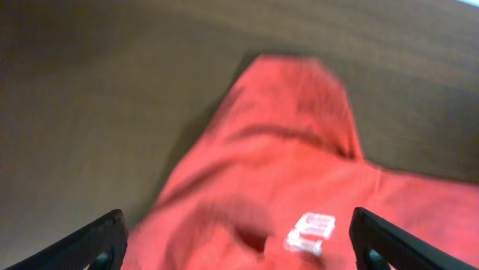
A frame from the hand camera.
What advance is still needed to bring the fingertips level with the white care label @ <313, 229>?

13.1 cm

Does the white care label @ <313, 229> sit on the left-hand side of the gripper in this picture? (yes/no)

no

